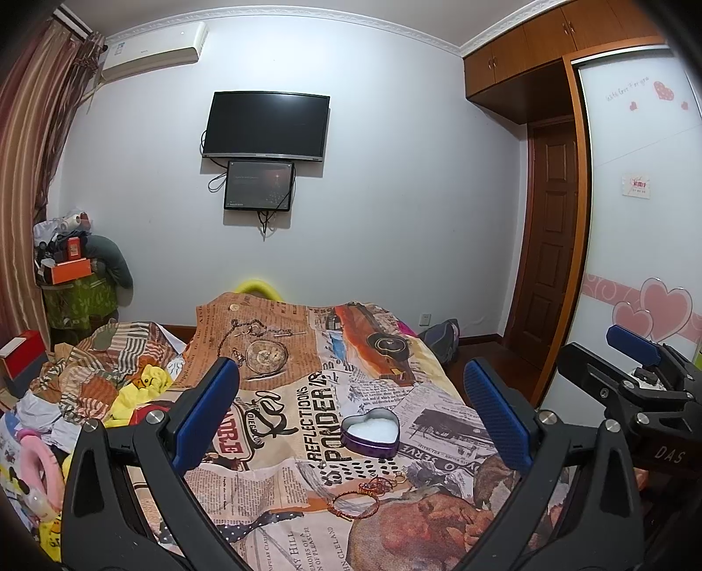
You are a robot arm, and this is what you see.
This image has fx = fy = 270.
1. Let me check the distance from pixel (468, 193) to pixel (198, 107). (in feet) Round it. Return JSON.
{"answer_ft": 6}
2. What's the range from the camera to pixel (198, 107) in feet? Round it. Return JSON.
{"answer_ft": 4}
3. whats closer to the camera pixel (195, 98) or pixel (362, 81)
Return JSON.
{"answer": "pixel (195, 98)"}
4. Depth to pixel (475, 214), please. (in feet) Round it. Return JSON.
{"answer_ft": 6}
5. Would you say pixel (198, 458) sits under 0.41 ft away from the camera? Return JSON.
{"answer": true}
